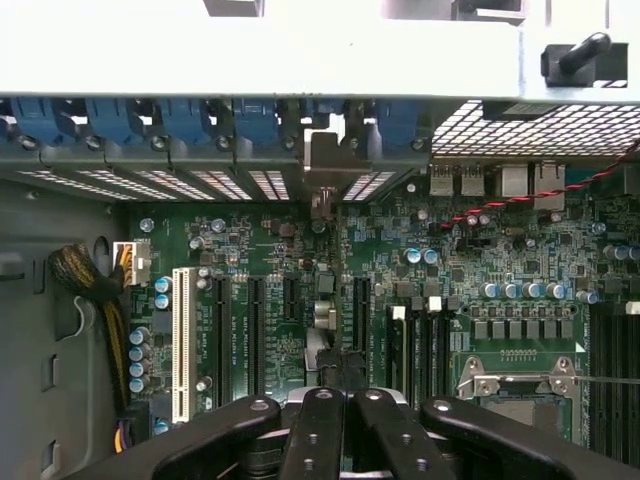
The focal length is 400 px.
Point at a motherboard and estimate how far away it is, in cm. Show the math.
Position in the image: (265, 297)
Opposite edges: (132, 300), (593, 315)
Span in pixels = √((593 - 132)² + (315 - 300)²) = 461 px
Actual span ≈ 27.6 cm
Depth = focal length · actual span / span in pixels = 400 · 27.6 / 461 = 23.9 cm
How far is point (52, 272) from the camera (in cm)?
16.4
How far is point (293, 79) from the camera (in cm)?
8.3
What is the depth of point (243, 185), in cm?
16.9
